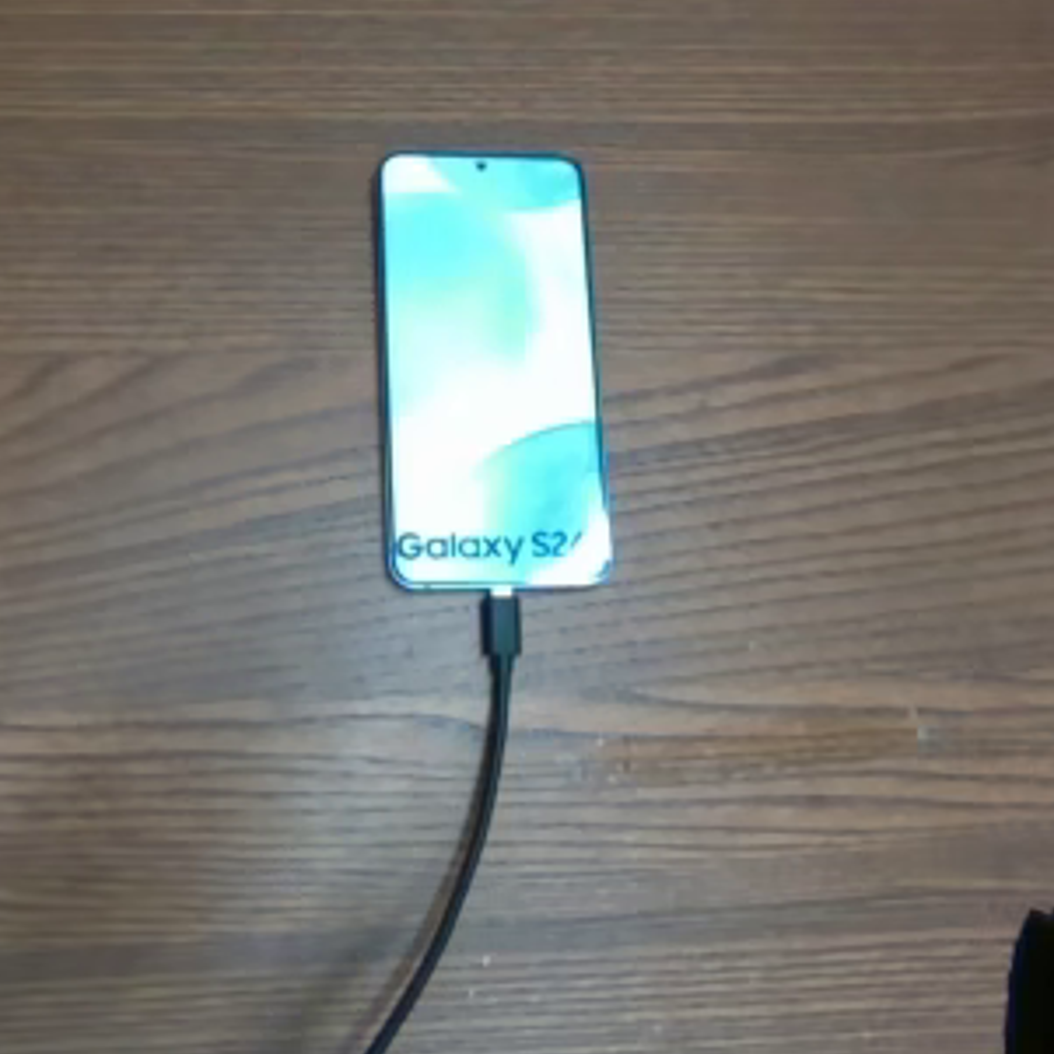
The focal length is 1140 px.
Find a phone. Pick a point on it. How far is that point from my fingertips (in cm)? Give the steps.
Where the fingertips would meet: pixel (405, 976), depth: about 9.5 cm
Phone: pixel (495, 460), depth: about 38.8 cm
Forward = object depth - fingertip depth = 38.8 - 9.5 = 29.3 cm
Right of the fingertips: about 2.8 cm
Down from the fingertips: about -7.2 cm
Total distance = sqrt(forward^2 + right^2 + down^2) = sqrt(29.3^2 + 2.8^2 + (-7.2)^2) = 30.3 cm
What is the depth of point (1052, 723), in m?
0.402
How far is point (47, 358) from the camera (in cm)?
38.5
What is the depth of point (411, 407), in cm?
38.9
